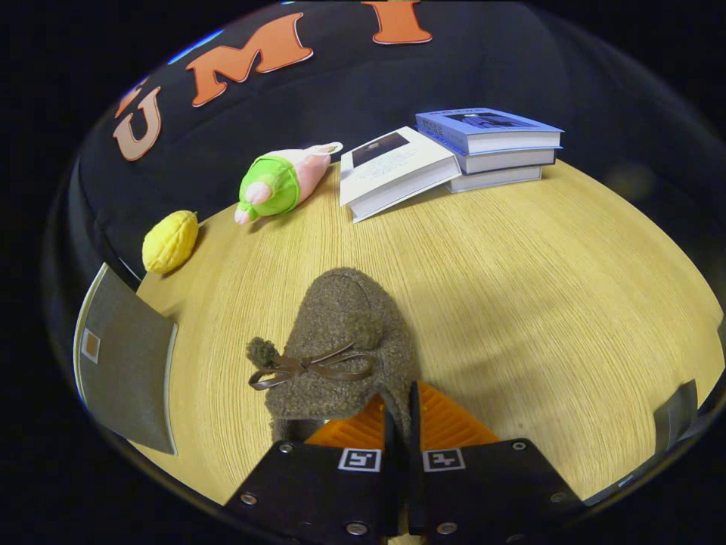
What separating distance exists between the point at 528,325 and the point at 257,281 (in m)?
0.315

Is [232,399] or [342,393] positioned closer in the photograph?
[342,393]

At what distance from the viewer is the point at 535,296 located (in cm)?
17.4

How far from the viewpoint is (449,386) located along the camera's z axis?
0.489 feet

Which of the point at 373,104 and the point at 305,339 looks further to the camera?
the point at 373,104

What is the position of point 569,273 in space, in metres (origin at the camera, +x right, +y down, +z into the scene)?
(0.191, -0.001, 0.174)

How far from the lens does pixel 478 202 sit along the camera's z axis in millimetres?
292

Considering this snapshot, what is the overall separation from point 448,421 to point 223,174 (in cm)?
81.7

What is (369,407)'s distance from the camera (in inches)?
4.22

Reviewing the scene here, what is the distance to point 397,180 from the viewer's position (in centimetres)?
29.6

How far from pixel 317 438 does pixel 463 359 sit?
0.408 ft

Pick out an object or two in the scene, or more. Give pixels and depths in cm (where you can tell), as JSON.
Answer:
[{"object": "yellow ball", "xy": [170, 241]}, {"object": "fuzzy brown shoe", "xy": [341, 348], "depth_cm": 12.8}, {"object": "plush toy", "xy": [276, 183], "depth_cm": 34.7}]

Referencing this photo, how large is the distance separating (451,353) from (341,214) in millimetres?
279

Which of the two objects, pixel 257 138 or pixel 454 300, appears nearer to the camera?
pixel 454 300

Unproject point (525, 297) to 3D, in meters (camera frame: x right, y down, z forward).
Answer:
(0.137, 0.023, 0.177)

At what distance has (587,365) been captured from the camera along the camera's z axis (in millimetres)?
115

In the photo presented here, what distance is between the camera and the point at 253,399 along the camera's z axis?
18.9cm

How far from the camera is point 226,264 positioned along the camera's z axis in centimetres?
38.4
